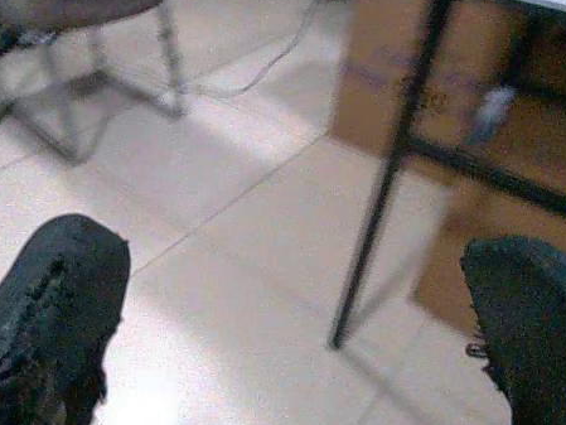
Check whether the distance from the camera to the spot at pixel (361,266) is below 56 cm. Nope.
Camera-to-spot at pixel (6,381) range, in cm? 5.9
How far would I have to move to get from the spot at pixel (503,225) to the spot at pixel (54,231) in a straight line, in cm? 84.8
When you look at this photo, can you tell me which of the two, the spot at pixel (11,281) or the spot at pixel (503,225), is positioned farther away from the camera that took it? spot at pixel (503,225)
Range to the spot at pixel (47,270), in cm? 7.3
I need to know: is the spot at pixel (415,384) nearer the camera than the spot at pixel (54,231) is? Nope.
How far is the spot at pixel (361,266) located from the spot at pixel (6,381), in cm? 80.7
